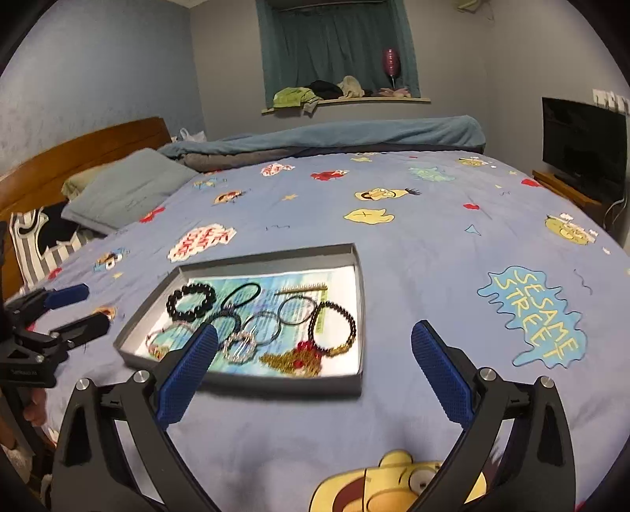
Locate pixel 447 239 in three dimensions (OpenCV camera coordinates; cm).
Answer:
(21.5, -3.0, 34.1)

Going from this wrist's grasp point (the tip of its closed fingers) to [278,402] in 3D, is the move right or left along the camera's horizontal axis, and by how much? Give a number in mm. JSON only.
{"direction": "left", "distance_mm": 29}

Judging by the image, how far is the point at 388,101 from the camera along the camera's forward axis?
1815 millimetres

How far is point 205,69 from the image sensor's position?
1.755 meters

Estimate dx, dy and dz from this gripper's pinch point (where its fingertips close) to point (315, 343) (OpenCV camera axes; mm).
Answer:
(3, 45, 94)

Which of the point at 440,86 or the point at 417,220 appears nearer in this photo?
the point at 417,220

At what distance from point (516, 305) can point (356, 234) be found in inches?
10.84

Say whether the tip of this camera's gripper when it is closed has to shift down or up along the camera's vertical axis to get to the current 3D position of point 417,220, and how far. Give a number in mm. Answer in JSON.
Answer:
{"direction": "up", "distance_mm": 106}

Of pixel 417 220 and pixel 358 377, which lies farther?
pixel 417 220

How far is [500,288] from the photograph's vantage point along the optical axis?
9.00 inches

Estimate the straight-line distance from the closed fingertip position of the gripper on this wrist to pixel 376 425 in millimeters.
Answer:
101

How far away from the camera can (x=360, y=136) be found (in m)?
1.051

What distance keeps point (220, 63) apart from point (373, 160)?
83.82 inches

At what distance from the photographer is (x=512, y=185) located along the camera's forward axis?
502mm

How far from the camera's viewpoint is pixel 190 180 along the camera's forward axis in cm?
108.3

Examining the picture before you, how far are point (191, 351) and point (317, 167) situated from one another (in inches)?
36.01

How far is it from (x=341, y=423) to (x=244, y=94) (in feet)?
8.440

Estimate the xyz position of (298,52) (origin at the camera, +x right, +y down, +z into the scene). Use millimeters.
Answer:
(-144, -2326, 2006)

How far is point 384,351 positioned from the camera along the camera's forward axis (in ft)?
0.663

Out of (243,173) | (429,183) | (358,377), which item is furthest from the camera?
(243,173)

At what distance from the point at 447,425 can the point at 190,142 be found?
1.610 m

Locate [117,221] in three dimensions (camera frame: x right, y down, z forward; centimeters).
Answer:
(-70.8, -13.3, 67.2)

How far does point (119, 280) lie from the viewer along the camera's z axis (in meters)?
0.409

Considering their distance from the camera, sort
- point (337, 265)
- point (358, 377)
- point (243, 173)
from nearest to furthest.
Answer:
point (358, 377), point (337, 265), point (243, 173)

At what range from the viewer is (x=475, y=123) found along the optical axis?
2.814 feet

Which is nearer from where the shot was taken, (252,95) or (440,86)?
(440,86)

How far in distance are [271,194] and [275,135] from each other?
63.8 cm
